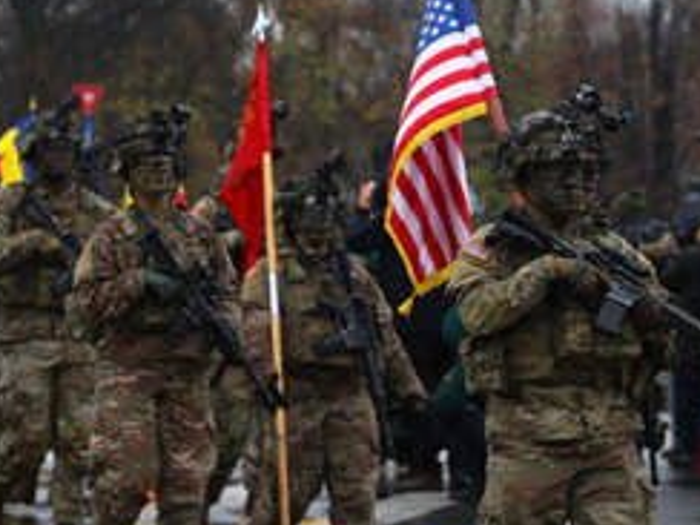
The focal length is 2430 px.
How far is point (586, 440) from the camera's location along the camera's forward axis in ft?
26.4

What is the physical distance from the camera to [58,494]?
12740 mm

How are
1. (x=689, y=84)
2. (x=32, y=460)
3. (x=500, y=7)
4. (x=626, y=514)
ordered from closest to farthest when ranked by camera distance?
(x=626, y=514) → (x=32, y=460) → (x=500, y=7) → (x=689, y=84)

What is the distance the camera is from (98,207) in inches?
506

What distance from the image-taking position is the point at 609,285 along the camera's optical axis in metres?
7.97

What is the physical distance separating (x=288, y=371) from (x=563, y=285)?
336cm

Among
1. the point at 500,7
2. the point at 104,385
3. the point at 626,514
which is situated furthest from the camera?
the point at 500,7

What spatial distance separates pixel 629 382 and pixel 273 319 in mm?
3075

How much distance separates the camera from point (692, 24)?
6909 cm

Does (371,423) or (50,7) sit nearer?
(371,423)

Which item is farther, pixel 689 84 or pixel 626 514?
pixel 689 84

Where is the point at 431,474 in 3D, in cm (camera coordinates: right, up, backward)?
(58, -150, -1719)

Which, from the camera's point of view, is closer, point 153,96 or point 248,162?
point 248,162

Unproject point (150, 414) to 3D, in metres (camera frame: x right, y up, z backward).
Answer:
(-0.85, -0.65, -10.32)

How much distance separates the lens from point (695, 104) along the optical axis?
69799 mm

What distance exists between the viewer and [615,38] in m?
71.2

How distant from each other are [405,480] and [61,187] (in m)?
5.16

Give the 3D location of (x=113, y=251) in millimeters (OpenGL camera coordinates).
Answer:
(-1021, 50, -10435)

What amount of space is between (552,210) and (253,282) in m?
3.47

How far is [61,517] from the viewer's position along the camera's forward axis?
12583 mm

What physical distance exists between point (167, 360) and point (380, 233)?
496 centimetres

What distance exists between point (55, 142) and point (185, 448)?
8.89 ft

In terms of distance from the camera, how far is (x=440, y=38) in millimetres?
11510
